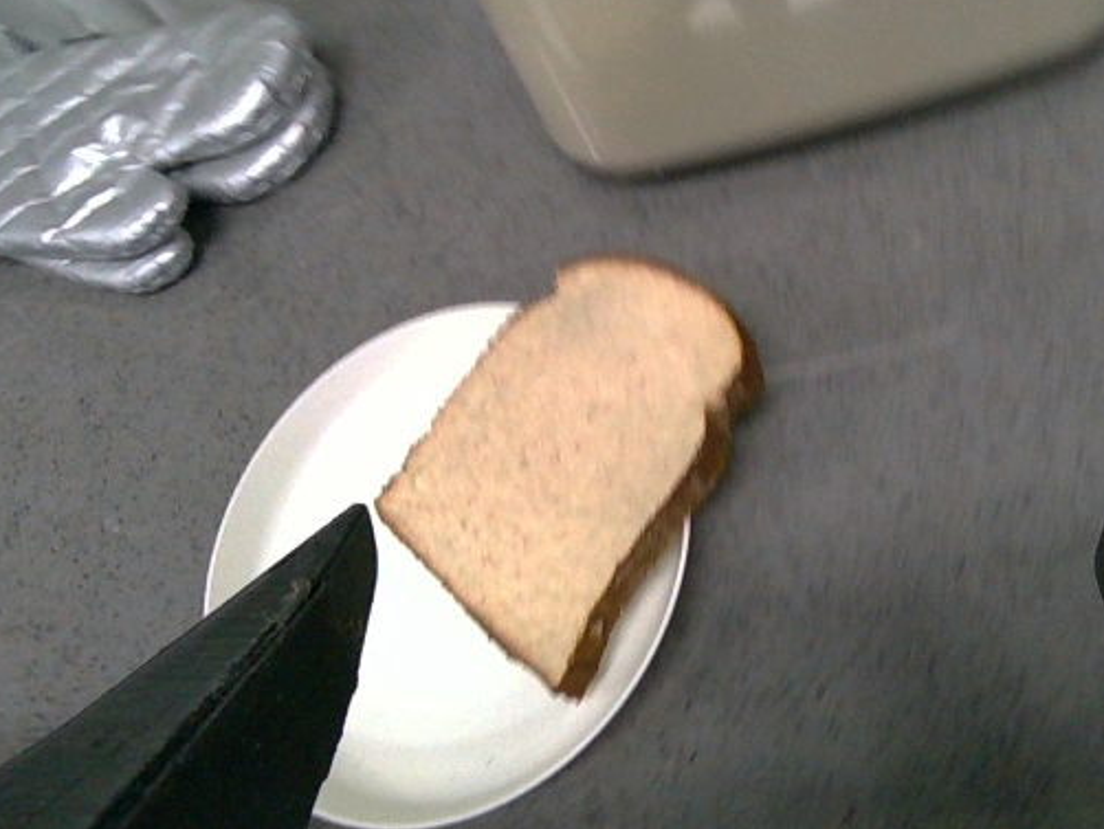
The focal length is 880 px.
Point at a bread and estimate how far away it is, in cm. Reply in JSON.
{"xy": [570, 454], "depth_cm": 29.8}
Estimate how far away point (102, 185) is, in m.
0.445
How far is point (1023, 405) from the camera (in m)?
0.293
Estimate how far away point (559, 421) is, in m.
0.306
